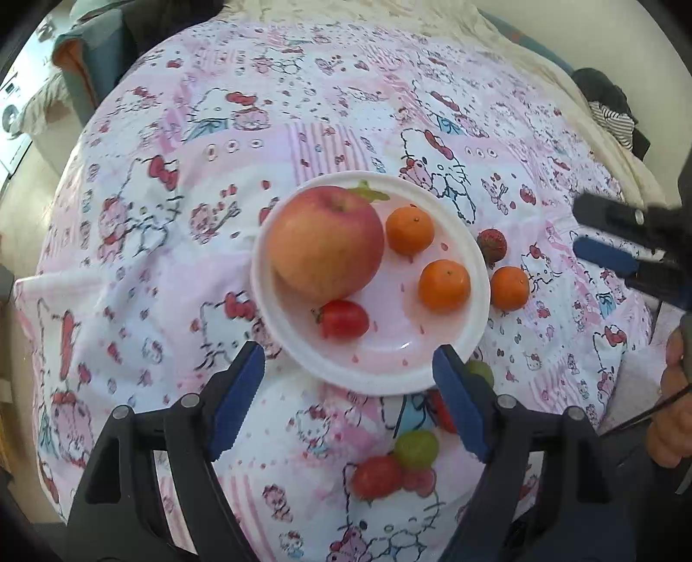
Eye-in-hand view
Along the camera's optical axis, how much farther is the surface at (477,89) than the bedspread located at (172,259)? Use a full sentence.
With the bedspread located at (172,259) set to zero depth, the surface at (477,89) sits at 0.231 m.

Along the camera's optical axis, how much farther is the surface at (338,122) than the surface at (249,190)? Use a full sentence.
With the surface at (249,190) set to zero depth, the surface at (338,122) sits at 0.061 m.

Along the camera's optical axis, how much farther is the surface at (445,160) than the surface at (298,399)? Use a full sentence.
With the surface at (298,399) set to zero depth, the surface at (445,160) sits at 0.113 m.

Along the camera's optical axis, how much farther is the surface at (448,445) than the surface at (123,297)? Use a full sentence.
With the surface at (123,297) set to zero depth, the surface at (448,445) sits at 0.022 m.

